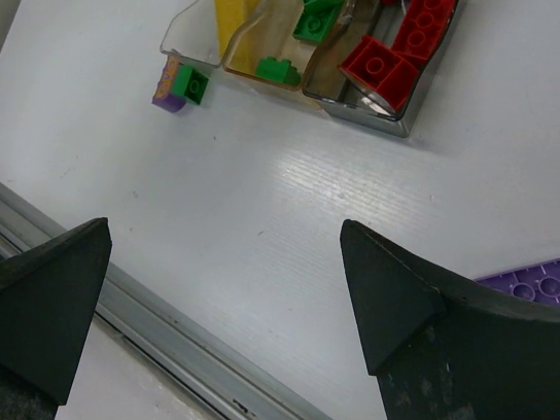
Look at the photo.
Q: Would the NumPy slice img[:, :img.shape[1] // 2] include the purple lego at (x=535, y=283)?
A: No.
Q: Which side edge of the image, right or left, would the purple lego at (x=535, y=283) reach first if pushed sideways along the shortest route out?
A: Right.
